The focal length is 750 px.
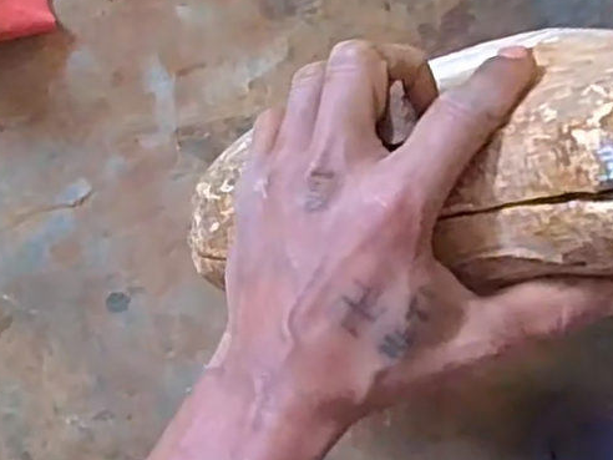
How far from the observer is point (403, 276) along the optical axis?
0.28 metres

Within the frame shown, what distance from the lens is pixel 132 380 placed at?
48.1cm

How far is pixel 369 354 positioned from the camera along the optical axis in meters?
0.29

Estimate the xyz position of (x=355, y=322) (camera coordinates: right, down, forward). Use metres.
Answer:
(0.014, 0.032, 0.288)

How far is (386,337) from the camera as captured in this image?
0.950 ft

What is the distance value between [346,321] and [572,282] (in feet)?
0.28

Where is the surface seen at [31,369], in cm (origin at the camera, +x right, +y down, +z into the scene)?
(-17.7, 9.0, 47.1)

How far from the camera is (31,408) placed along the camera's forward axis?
47.0cm

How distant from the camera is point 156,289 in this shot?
489mm

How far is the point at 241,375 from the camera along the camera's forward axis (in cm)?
30.2

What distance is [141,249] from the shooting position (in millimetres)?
487

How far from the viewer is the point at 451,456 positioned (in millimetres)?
547

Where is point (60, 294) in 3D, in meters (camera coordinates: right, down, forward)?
(-0.159, 0.043, 0.472)

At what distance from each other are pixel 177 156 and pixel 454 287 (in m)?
0.24
